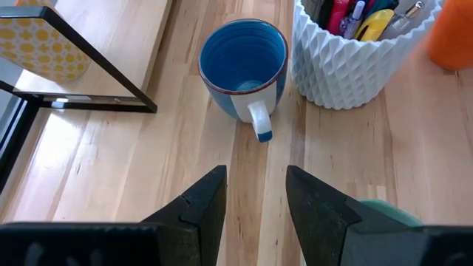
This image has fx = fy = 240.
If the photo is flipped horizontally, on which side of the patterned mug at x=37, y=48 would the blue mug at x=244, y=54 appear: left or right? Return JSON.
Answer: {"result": "left"}
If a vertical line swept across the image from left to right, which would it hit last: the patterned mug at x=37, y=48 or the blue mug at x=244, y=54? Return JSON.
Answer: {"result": "the blue mug"}
